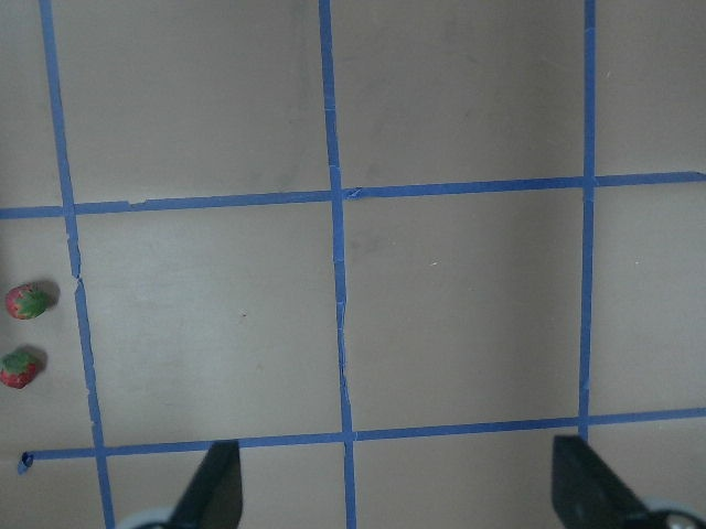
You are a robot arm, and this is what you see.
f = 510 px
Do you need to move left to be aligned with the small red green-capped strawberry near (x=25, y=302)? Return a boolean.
True

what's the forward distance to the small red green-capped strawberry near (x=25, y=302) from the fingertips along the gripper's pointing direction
288 mm along the approach axis.

